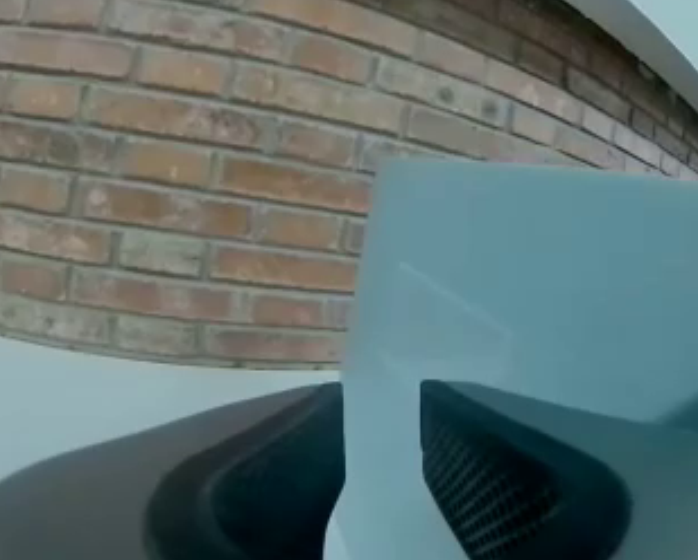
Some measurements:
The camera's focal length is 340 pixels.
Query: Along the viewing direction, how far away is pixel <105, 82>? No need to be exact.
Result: Approximately 33 cm.
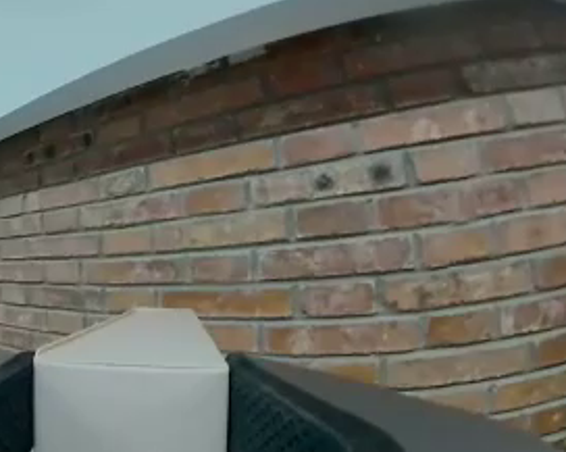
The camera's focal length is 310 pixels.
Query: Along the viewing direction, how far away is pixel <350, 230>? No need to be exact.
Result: Approximately 51 cm.
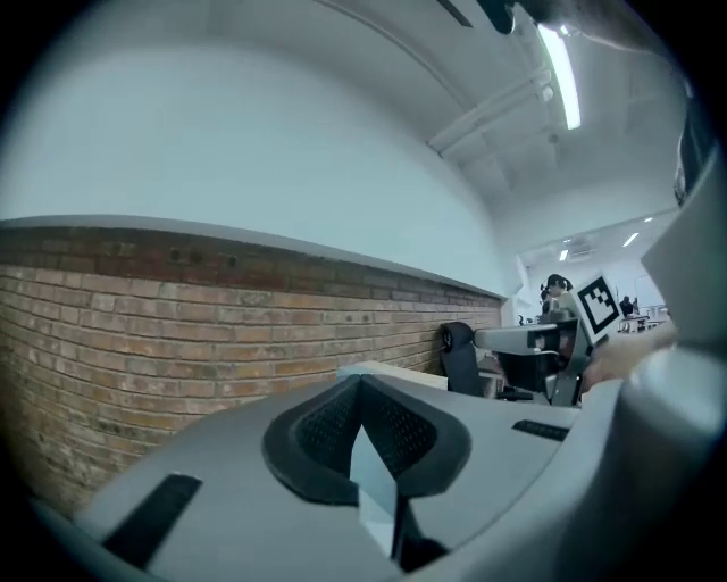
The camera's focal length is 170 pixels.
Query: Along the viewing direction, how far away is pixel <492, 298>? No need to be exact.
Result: Approximately 191 cm.
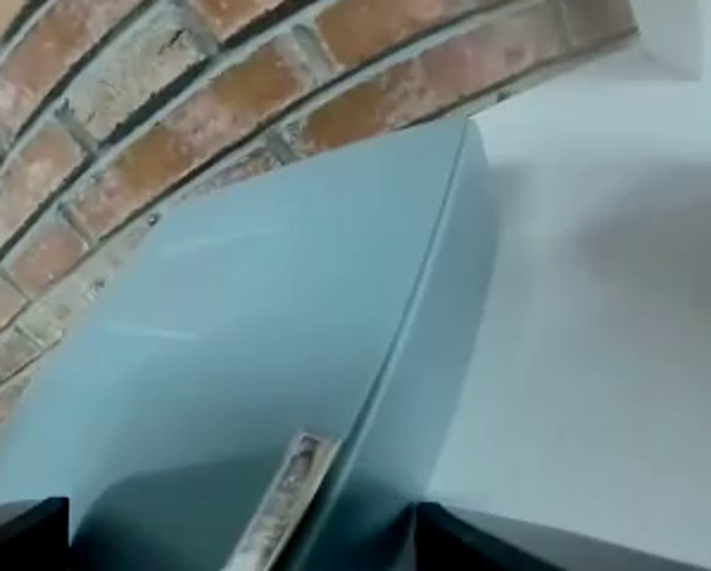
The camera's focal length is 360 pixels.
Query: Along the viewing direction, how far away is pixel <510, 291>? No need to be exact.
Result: Approximately 16 cm.
